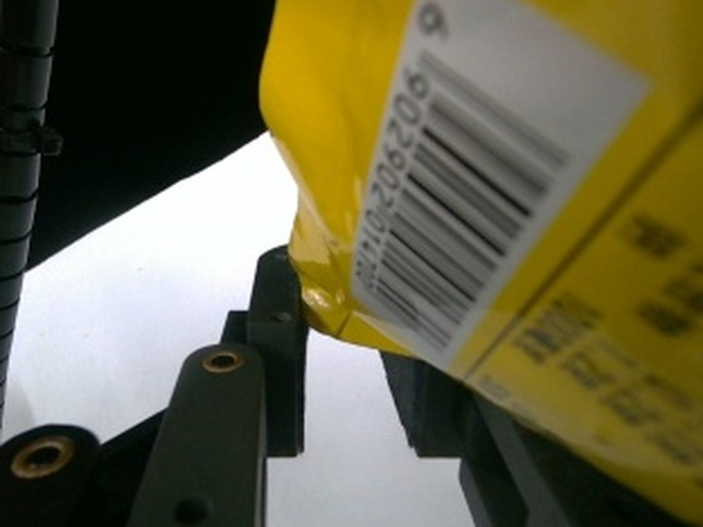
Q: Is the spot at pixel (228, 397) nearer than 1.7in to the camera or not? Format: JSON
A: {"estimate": false}
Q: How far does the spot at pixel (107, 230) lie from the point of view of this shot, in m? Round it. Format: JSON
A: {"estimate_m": 0.34}
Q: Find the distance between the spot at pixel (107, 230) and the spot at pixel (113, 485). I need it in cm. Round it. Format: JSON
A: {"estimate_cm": 32}
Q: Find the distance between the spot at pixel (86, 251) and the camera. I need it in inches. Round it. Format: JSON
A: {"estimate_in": 13}
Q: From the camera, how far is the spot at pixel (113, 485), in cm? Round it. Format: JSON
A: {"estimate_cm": 6}
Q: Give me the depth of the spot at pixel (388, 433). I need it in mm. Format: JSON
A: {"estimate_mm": 213}
